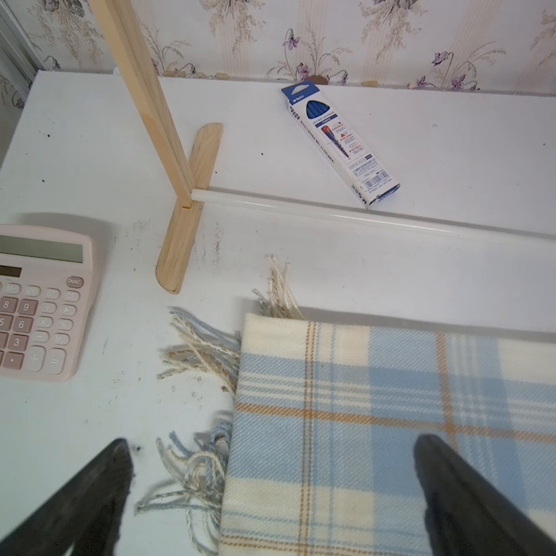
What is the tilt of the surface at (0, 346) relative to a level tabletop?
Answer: 10°
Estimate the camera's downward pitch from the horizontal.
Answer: 70°
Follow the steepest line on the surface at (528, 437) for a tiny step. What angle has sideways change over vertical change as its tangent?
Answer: 90°
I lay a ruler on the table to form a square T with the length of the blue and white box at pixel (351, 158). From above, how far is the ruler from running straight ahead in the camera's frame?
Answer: 57°
